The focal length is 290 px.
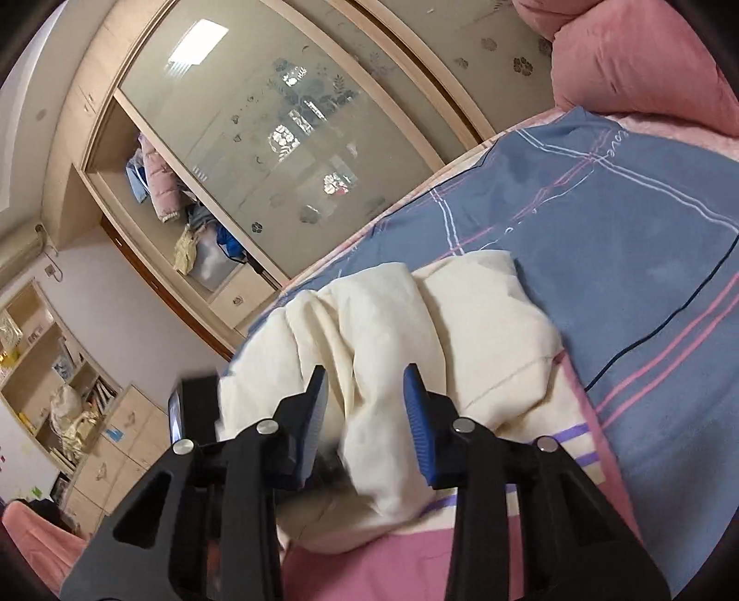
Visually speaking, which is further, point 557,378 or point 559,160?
point 559,160

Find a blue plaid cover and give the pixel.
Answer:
[624, 241]

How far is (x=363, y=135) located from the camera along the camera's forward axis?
84.4 centimetres

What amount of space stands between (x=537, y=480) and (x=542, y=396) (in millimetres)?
105

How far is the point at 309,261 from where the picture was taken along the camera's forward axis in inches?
44.95

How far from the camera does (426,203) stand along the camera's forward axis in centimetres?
68.5

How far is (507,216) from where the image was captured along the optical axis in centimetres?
39.6

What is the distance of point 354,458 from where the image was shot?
5.68 inches

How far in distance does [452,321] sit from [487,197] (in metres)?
0.39

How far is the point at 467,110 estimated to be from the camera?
0.75 m

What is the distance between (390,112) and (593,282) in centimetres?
84.4

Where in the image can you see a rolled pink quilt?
(647, 60)

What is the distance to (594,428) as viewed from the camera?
0.12m

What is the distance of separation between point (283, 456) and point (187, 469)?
0.089 ft

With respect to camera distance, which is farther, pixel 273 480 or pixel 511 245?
pixel 511 245

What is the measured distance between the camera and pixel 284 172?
94.3cm

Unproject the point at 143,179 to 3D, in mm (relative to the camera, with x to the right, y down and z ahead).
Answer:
(-1227, -672, 1104)

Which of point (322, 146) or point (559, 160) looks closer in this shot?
point (559, 160)

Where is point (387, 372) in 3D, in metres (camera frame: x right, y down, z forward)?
(0.013, 0.042, 0.163)

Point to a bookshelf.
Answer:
(42, 361)
